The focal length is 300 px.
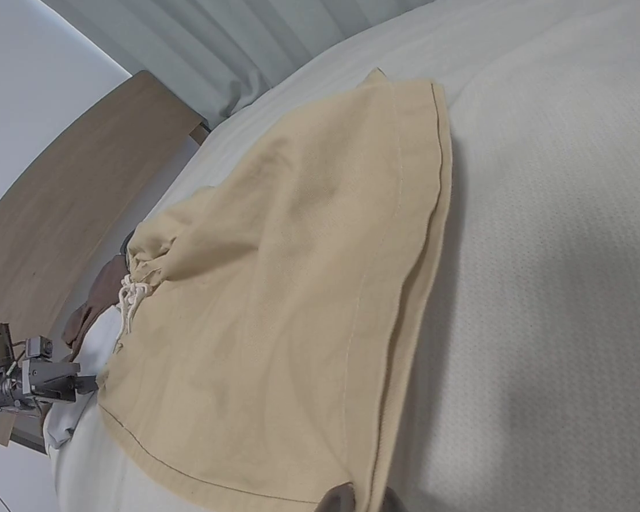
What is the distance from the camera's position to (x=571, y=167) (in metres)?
0.102

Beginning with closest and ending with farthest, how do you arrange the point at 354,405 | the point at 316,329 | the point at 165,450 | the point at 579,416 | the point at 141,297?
the point at 579,416 → the point at 354,405 → the point at 316,329 → the point at 165,450 → the point at 141,297

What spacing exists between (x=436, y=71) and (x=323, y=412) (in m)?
0.319

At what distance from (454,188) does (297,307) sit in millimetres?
96

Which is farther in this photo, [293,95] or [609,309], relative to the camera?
[293,95]

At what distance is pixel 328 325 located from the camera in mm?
117

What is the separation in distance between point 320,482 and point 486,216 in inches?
4.83

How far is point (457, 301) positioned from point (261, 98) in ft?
4.130

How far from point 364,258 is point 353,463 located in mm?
79

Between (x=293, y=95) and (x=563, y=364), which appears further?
(x=293, y=95)

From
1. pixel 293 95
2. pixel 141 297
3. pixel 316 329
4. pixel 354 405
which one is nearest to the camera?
pixel 354 405

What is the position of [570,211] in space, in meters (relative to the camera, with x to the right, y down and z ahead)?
(0.093, -0.022, 0.092)

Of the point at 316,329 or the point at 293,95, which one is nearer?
the point at 316,329

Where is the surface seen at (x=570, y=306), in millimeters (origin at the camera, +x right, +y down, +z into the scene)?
(77, 12, 73)

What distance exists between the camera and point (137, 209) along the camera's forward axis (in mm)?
1115

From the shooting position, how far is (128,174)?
1111mm

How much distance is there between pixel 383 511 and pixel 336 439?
0.032 m

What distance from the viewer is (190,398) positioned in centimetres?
16.3

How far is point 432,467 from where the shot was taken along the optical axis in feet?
0.233

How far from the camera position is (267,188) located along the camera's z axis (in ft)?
0.568

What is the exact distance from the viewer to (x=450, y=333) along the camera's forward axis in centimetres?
9.5

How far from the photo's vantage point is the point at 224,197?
18.9 centimetres

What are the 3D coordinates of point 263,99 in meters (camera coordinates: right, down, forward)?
(-0.210, -0.571, 1.069)
